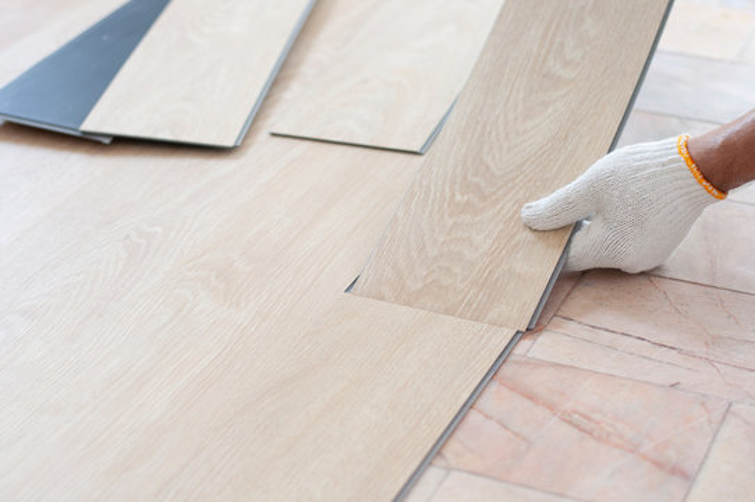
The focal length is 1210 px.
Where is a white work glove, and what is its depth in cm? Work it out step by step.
Pixel: (626, 208)
Edge pixels: (528, 226), (725, 194)
Size in pixels = √((725 - 528)² + (226 - 194)²) = 200 px
Physical size ≈ 17.5 cm
Depth = focal length · physical size / size in pixels = 1210 · 17.5 / 200 = 105.9 cm
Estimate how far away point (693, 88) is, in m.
1.439
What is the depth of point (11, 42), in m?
1.554
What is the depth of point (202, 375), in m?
1.006
